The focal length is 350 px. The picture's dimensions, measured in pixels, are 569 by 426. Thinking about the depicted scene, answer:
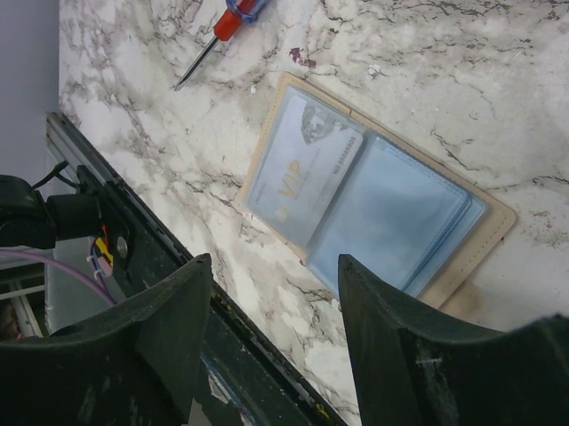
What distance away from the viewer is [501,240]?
0.521 ft

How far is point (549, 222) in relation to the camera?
145 mm

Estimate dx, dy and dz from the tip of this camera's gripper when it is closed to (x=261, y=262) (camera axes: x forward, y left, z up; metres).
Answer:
(0.129, 0.014, -0.018)

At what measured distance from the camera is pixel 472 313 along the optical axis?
172mm

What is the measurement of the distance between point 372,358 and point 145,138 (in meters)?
0.374

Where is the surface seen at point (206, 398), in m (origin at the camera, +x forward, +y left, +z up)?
(0.364, 0.085, -0.194)

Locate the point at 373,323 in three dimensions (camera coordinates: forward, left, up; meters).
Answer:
(0.083, -0.021, -0.026)

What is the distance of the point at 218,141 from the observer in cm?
29.7

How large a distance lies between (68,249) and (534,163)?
0.726 metres

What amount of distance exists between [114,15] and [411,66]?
384 millimetres

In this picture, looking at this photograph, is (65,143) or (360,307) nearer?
(360,307)

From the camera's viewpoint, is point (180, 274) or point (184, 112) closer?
point (180, 274)

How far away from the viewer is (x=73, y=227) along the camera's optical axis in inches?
18.19

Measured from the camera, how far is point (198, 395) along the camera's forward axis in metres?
0.375

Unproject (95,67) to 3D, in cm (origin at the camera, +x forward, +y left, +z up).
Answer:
(46.3, 25.7, 19.9)

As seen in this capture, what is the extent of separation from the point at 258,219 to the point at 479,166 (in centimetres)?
16.2

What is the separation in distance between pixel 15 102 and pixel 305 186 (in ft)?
2.129

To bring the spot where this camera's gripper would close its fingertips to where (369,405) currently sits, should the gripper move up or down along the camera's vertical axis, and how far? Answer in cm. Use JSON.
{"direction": "down", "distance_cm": 3.0}

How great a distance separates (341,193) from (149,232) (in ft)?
0.943

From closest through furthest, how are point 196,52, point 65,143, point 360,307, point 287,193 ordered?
point 360,307
point 287,193
point 196,52
point 65,143

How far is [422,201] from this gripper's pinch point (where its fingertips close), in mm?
80

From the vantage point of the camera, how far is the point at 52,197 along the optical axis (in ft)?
1.491

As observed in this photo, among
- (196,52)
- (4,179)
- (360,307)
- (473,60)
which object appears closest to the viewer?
(360,307)

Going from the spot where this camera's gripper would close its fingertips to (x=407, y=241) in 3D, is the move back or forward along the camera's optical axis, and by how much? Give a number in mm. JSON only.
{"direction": "forward", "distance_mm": 30}

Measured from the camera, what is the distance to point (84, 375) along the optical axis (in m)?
0.056

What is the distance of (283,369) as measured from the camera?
0.281 meters

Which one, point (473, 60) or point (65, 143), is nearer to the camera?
point (473, 60)
